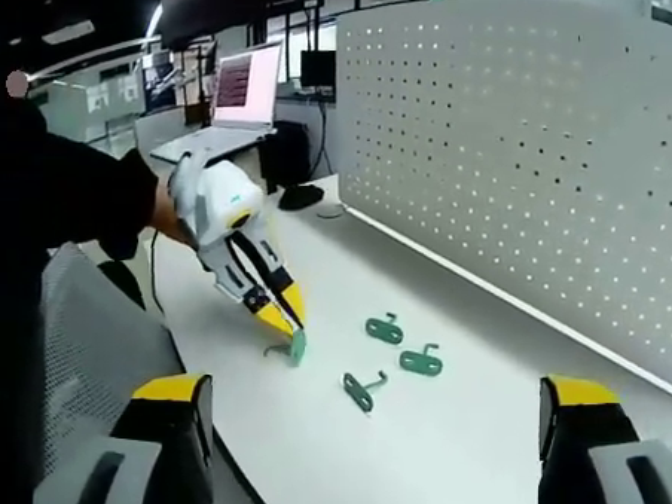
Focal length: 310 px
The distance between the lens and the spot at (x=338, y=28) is 44.2 centimeters.
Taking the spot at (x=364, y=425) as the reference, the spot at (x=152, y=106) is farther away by 356.4 centimeters.
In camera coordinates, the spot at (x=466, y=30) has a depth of 27.3 centimeters.
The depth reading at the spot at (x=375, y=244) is 50.5 centimeters.
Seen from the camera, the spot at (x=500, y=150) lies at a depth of 30.9 centimeters.
